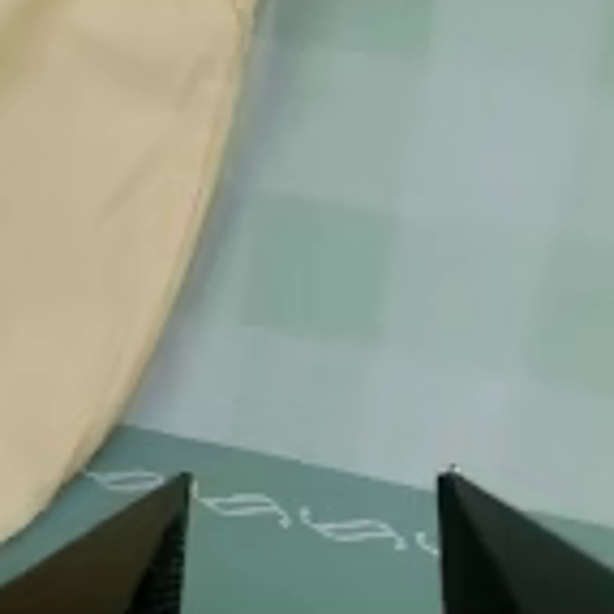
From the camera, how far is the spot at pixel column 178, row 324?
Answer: 28.8 centimetres
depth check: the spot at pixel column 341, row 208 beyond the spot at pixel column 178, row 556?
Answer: yes
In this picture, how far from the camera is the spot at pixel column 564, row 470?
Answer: 28.2 centimetres
